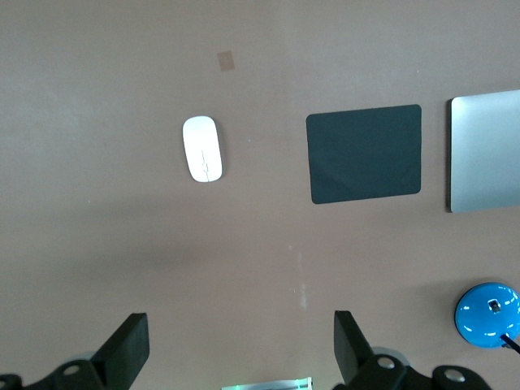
How long would the white mouse at pixel <201, 149> be if I held it up to a ruler? Answer in cm. Answer: 11.4 cm.
gripper aperture needed for the white mouse at pixel <201, 149>? Answer in cm. Answer: 6.1 cm.
